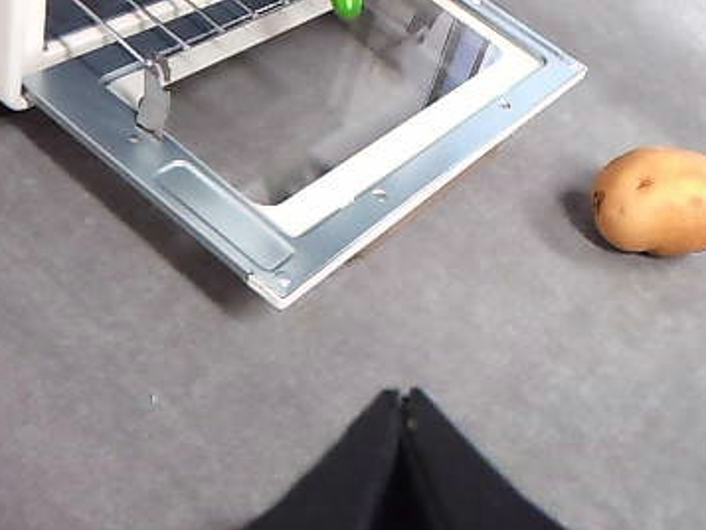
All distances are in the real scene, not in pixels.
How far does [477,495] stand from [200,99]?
431 millimetres

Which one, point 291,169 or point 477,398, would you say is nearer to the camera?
point 477,398

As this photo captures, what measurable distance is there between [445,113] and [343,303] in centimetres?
12.4

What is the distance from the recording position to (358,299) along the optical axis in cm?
44.4

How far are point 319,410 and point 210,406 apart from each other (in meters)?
0.05

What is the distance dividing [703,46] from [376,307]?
0.43m

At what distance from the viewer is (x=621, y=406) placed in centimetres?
45.0

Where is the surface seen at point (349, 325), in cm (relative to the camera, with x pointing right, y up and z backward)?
(-0.2, -2.9, -43.3)

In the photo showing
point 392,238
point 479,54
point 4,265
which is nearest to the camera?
point 4,265

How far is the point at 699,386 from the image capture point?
47.5 cm

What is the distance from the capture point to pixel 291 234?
395 millimetres

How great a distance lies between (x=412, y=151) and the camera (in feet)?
1.49

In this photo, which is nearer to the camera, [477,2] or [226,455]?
[226,455]

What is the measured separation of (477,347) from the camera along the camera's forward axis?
447 millimetres

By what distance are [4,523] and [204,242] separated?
130 mm

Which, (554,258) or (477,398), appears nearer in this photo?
(477,398)

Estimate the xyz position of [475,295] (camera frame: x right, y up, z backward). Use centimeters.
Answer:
(6.4, -1.6, -46.8)

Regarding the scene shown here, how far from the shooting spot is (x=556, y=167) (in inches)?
22.02

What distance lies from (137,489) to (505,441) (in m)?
0.17

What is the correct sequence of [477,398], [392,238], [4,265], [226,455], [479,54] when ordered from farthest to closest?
[479,54], [392,238], [477,398], [4,265], [226,455]

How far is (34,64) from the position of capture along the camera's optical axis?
16.11 inches

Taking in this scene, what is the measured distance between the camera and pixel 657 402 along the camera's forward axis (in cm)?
45.9

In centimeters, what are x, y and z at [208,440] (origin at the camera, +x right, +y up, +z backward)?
(-5.9, -7.2, -37.5)
